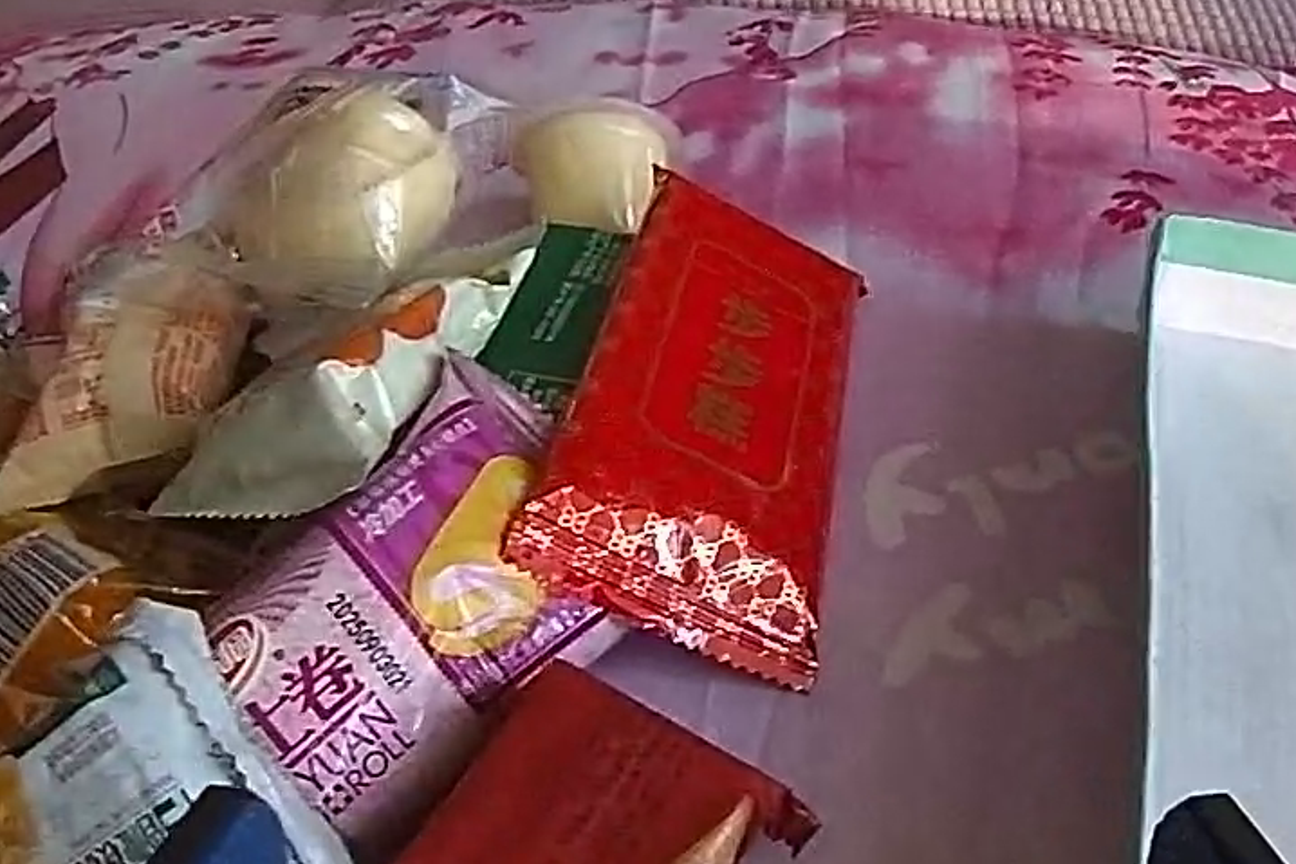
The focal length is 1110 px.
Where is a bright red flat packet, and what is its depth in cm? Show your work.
Pixel: (704, 417)
Opposite edges: (586, 370), (835, 481)
Apparent span = sqrt((835 - 586)^2 + (481 - 370)^2) = 273 px
Actual span ≈ 5.3 cm
Distance from the camera = focal length * actual span / apparent span = 1110 * 5.3 / 273 = 21.5 cm
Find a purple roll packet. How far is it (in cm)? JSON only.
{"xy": [398, 632], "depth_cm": 17.3}
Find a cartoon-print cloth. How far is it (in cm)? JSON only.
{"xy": [973, 617], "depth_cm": 20.4}
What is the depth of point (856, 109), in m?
0.33
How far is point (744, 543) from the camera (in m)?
0.20
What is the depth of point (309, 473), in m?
0.18
